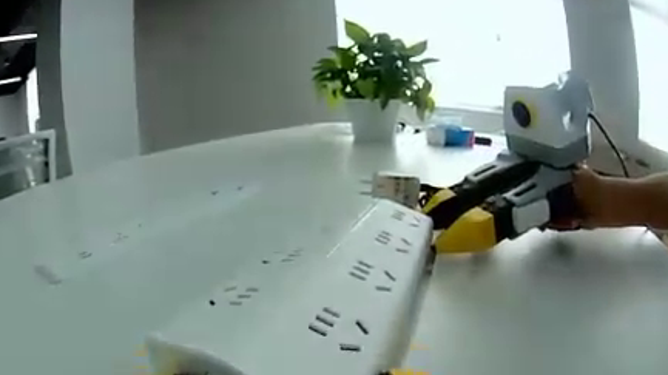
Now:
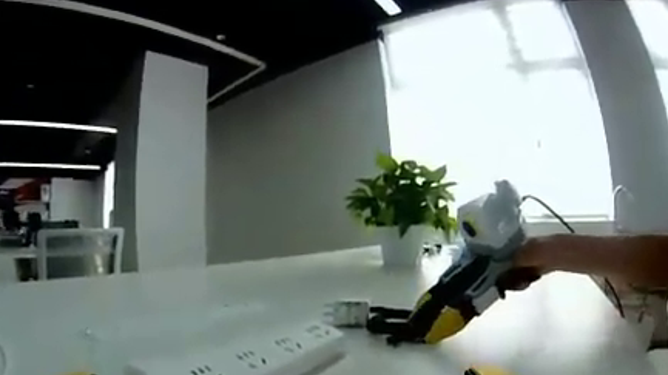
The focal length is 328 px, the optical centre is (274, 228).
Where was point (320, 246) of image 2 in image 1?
[261, 126]
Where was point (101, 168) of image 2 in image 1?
[22, 79]
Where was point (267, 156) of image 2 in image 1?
[201, 38]
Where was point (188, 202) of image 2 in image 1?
[119, 94]
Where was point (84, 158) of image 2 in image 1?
[3, 72]
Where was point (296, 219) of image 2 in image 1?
[235, 101]
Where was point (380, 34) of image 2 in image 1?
out of view
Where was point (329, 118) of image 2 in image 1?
out of view
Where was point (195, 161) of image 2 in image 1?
[123, 50]
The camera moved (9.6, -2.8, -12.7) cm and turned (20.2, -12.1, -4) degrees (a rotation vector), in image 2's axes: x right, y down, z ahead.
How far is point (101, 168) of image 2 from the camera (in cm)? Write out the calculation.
Same point in image 1: (22, 79)
Lens distortion: too large to triangulate
Depth by eye ≈ 477.9 cm
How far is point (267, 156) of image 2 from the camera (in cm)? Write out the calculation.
Same point in image 1: (201, 38)
Lens distortion: too large to triangulate
Depth by eye ≈ 330.7 cm
